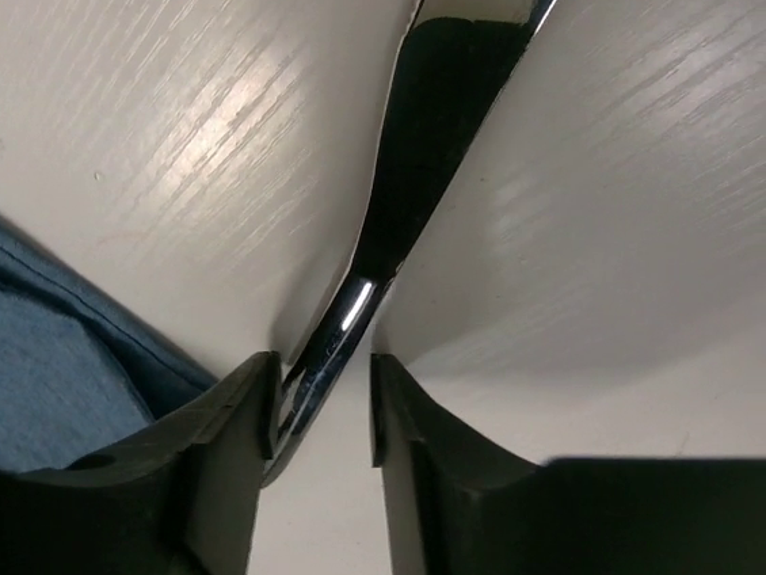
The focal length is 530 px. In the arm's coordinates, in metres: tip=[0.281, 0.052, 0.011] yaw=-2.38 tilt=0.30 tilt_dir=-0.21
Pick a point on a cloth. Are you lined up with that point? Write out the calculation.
Cloth: at (14, 346)
Going straight down, the gripper lands at: (323, 366)
Error right in the image ≈ -0.092 m
Error up in the image ≈ 0.001 m
Image right, in the arm's axes = (cos(yaw), sin(yaw)) = (cos(-2.38), sin(-2.38)) = (-0.724, -0.690)
Image up, in the arm's axes = (-sin(yaw), cos(yaw)) = (0.690, -0.724)
Move = error right × image right + error up × image up = -0.092 × (-0.724, -0.690) + 0.001 × (0.690, -0.724) = (0.067, 0.063) m
Goal = tip + move = (0.281, 0.052) + (0.067, 0.063) = (0.348, 0.115) m
Distance to move = √(0.067² + 0.063²) = 0.092 m
Lined up (within 0.02 m)? 0.092 ≥ 0.02, so no
